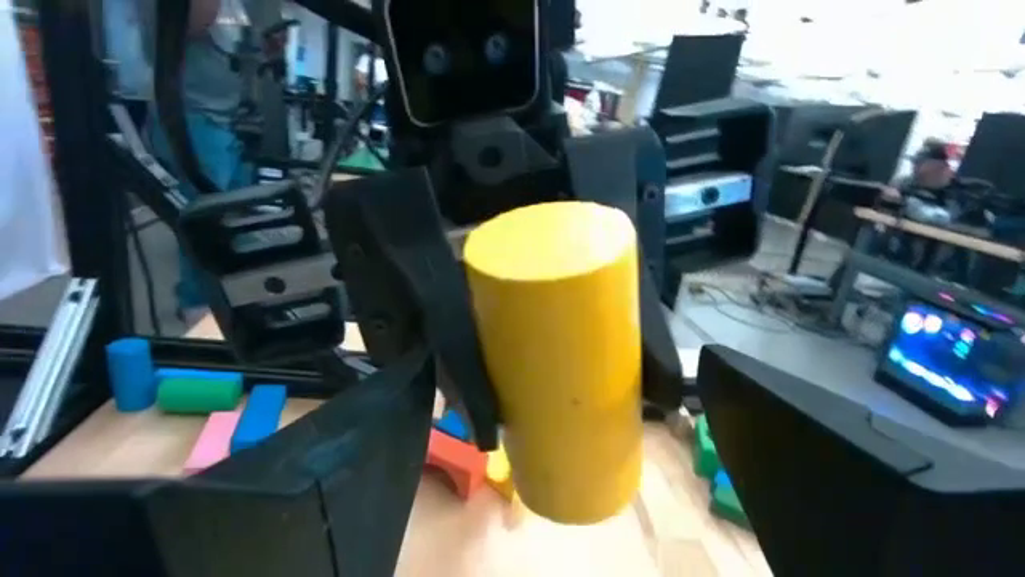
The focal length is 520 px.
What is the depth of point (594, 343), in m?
0.081
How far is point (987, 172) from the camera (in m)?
3.261
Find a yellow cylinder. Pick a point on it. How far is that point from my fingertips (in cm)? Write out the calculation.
Where the fingertips would meet: pixel (562, 375), depth ≈ 10.9 cm
Yellow cylinder: pixel (550, 255), depth ≈ 8.0 cm
Forward = object depth - fingertip depth = 8.0 - 10.9 = -2.9 cm
Right of the fingertips ≈ -0.5 cm
Down from the fingertips ≈ -2.3 cm
Total distance = √(forward² + right² + down²) = √((-2.9)² + (-0.5)² + (-2.3)²) = 3.7 cm
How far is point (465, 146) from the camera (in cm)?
15.2
